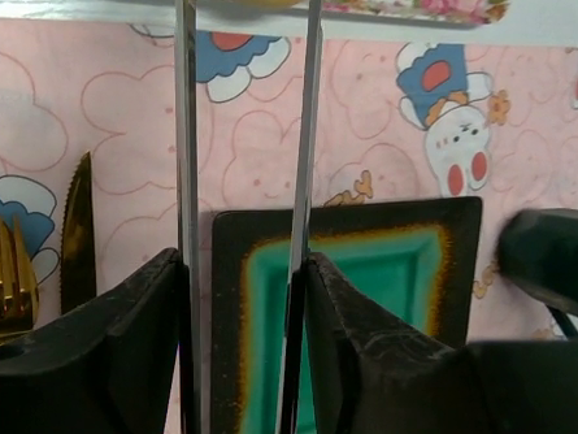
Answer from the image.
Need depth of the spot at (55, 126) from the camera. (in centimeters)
24.1cm
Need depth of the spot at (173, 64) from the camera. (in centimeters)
26.3cm
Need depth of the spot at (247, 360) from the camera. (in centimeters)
30.8cm
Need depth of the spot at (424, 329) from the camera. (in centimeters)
38.5cm
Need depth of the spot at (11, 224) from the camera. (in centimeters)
23.9cm
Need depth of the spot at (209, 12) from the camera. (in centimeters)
26.8cm
